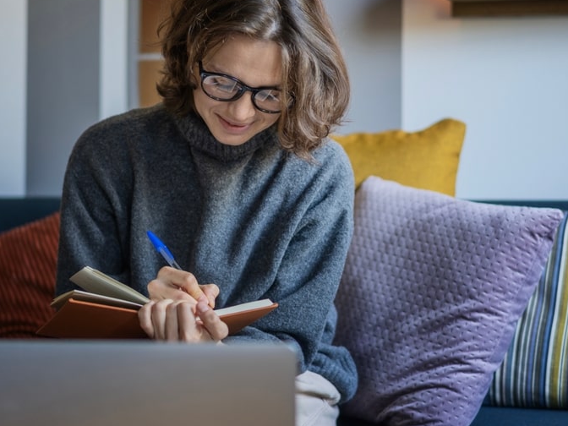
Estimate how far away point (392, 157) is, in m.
2.172
